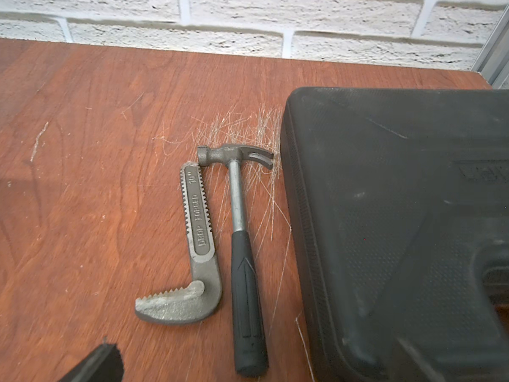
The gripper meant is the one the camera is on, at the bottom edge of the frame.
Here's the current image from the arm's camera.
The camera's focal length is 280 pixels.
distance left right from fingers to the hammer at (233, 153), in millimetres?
22 millimetres to the left
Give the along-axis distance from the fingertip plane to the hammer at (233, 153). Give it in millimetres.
162 millimetres
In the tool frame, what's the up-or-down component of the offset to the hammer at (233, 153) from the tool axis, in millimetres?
13 millimetres up
